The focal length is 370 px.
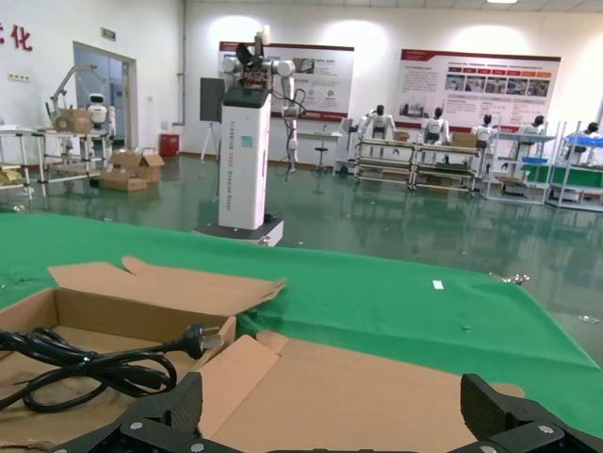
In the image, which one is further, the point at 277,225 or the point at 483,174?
the point at 483,174

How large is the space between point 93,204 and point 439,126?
4995 mm

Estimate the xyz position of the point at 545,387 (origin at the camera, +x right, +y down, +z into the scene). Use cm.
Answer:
(29.0, 19.0, 43.8)

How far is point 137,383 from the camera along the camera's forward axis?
0.365 metres

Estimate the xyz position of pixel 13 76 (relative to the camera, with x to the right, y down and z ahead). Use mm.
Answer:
(-3528, -1846, 4443)

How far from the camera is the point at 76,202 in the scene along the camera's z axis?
3.993 m

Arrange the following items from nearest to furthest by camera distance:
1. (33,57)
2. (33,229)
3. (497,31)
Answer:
(33,229) → (33,57) → (497,31)

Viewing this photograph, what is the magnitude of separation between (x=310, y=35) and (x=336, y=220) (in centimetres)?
380.7

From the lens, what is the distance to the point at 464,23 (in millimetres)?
5865

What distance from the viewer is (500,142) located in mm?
5862

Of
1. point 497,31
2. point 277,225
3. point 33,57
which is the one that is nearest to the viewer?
point 277,225

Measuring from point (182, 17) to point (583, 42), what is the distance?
6709 millimetres

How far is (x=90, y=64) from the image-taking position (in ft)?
17.873

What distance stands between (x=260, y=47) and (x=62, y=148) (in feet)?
12.061

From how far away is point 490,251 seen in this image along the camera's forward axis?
3.499 m

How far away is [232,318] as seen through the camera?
1.459ft

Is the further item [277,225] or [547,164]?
[547,164]

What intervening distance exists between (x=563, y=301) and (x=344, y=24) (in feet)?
17.722

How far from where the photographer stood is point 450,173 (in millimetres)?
5845

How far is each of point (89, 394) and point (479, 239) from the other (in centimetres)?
401.7

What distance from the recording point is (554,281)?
2905 mm

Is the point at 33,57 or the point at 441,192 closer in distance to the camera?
the point at 33,57

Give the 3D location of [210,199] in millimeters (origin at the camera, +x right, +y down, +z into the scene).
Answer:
(-1142, -358, 4542)
